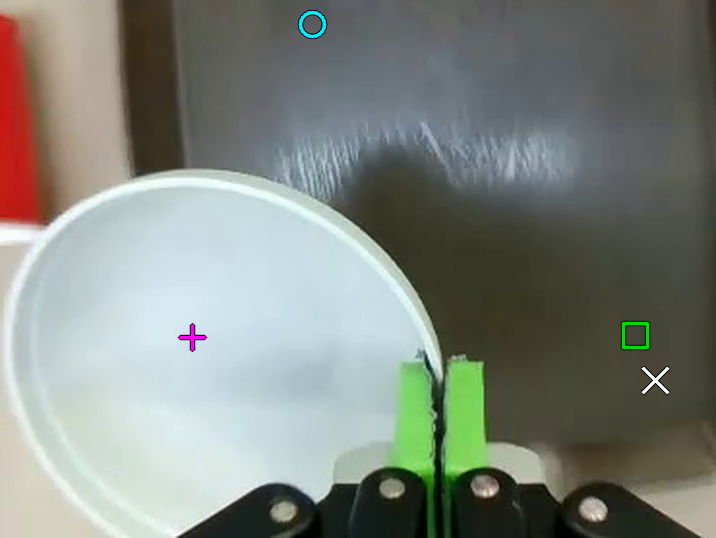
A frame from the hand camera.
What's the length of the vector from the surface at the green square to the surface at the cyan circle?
205 mm
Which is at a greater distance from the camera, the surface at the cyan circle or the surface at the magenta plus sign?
The surface at the cyan circle
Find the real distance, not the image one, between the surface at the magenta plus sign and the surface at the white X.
222 mm
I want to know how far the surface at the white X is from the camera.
305 mm
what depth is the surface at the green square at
303 mm
